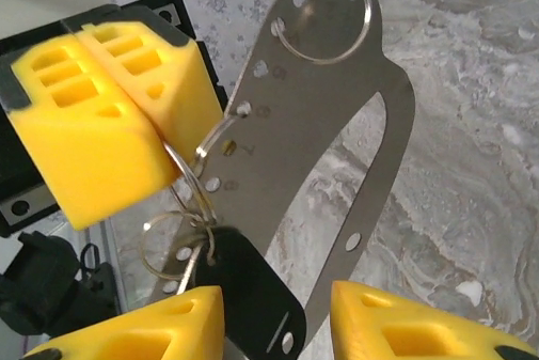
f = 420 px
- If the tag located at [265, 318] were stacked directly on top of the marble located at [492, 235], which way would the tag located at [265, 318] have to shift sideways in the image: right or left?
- right
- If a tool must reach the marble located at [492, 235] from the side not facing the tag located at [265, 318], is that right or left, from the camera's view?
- right
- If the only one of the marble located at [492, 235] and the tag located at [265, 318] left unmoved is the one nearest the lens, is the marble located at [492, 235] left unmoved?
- no
